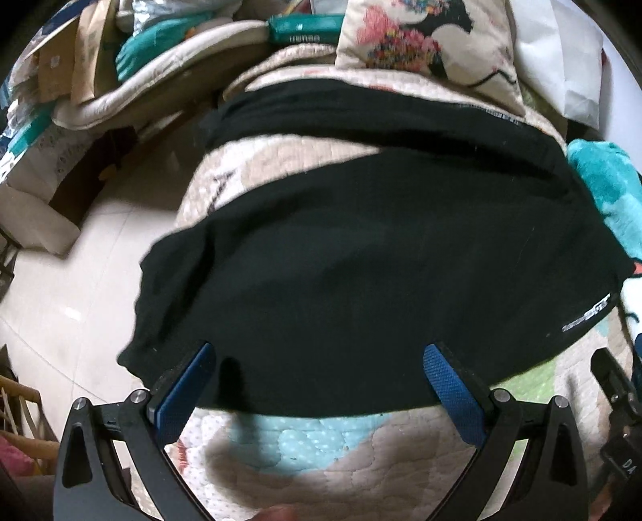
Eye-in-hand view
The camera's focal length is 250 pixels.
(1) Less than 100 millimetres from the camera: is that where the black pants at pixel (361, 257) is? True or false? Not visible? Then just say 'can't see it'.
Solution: false
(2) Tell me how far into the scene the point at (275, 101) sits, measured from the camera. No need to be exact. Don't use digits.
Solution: two hundred forty-two millimetres
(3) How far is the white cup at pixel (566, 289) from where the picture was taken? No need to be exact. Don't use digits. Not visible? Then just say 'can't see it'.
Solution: can't see it
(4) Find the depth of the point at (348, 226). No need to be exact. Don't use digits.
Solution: one hundred fifty-three millimetres
